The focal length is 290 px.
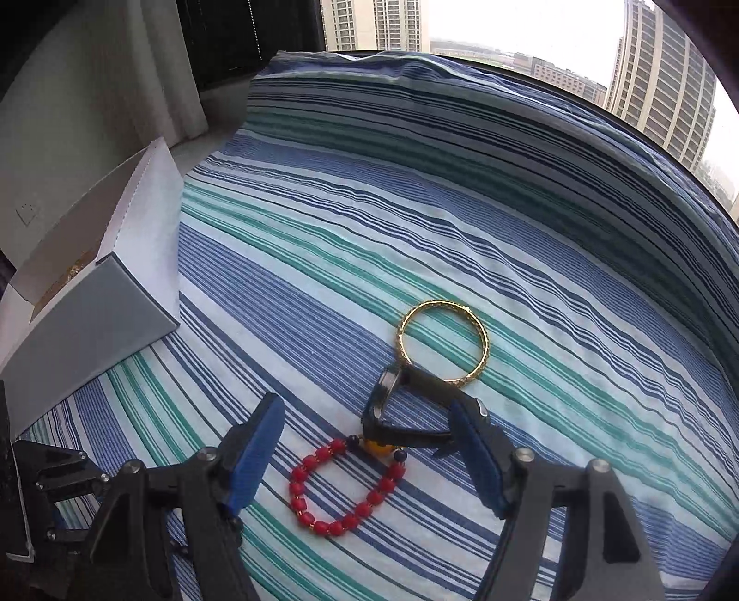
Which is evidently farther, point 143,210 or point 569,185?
point 569,185

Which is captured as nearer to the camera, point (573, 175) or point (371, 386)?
point (371, 386)

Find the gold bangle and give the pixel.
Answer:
[443,342]

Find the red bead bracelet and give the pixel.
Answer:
(346, 490)

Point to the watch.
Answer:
(392,402)

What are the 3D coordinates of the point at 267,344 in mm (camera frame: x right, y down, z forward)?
(-74, 19, 201)

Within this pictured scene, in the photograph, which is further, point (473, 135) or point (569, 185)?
point (473, 135)

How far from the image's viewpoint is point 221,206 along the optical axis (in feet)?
1.003

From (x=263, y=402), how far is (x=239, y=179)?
13.98 inches

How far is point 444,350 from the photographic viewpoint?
0.191m

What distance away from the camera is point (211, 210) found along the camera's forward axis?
1.000ft

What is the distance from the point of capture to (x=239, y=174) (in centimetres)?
34.9

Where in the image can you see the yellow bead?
(376, 448)

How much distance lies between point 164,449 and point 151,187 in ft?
0.887

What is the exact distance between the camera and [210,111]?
1.636 ft

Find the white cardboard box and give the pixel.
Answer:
[101, 314]

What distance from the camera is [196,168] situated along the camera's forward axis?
38.7 cm

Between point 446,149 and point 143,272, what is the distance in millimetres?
333

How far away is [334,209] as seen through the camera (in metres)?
0.278

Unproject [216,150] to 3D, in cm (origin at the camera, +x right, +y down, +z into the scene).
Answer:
(-29.0, -32.4, 42.1)

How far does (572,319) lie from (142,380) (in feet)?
1.231

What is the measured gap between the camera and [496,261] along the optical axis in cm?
22.8
